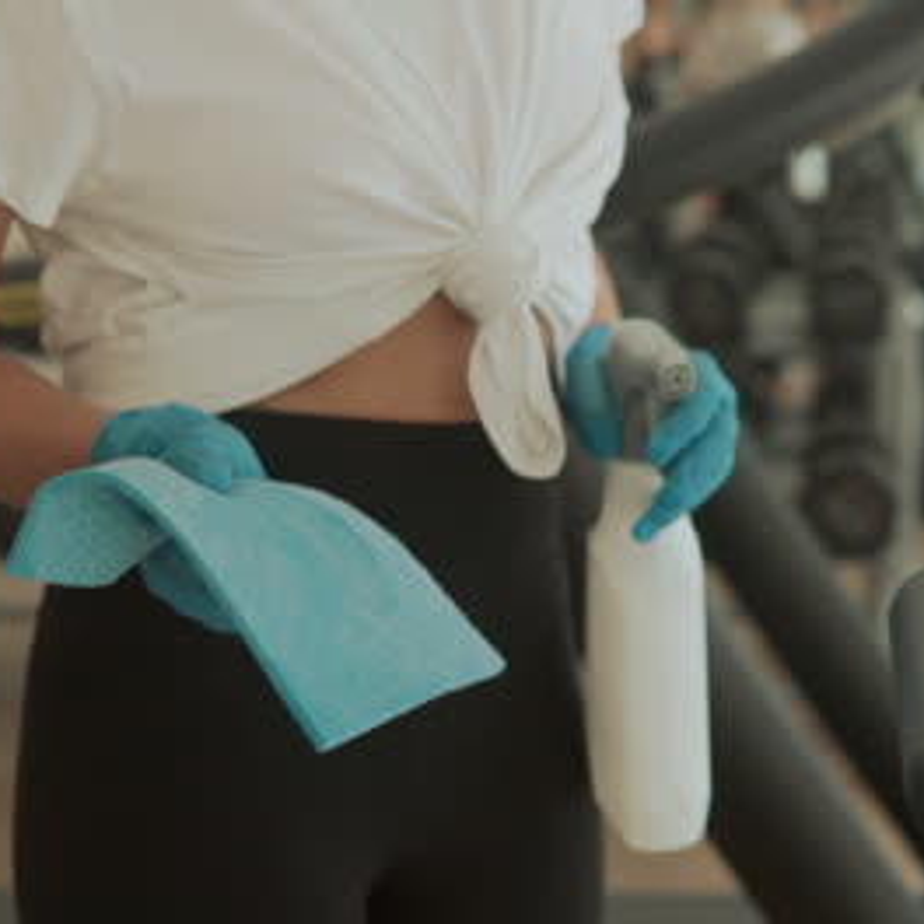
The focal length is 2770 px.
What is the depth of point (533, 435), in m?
1.448
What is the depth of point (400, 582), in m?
1.208
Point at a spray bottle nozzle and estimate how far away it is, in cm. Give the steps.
Position in the image: (645, 379)
Edge pixels: (642, 456), (649, 323)
Size in the image = sqrt((649 - 642)^2 + (456 - 323)^2) = 133 px
True size ≈ 6.8 cm
Depth = focal length * true size / size in the image = 2770 * 6.8 / 133 = 141.6 cm
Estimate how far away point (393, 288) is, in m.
1.403
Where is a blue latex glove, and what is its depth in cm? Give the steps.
Position in the image: (201, 467)
Edge pixels: (173, 407), (197, 621)
Size in the image = sqrt((197 - 173)^2 + (621 - 407)^2) = 215 px
True size ≈ 9.6 cm
Depth = focal length * true size / size in the image = 2770 * 9.6 / 215 = 123.7 cm
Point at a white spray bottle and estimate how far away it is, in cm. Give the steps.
Position in the image: (649, 624)
Edge pixels: (642, 323), (656, 848)
Size in the image = sqrt((656 - 642)^2 + (848 - 323)^2) = 525 px
True size ≈ 27.7 cm
Depth = focal length * true size / size in the image = 2770 * 27.7 / 525 = 146.2 cm
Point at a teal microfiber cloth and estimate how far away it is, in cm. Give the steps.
Position in the image: (271, 586)
Edge pixels: (43, 488), (488, 677)
Size in the image = sqrt((488 - 43)^2 + (677 - 488)^2) = 483 px
True size ≈ 20.5 cm
Depth = focal length * true size / size in the image = 2770 * 20.5 / 483 = 117.6 cm
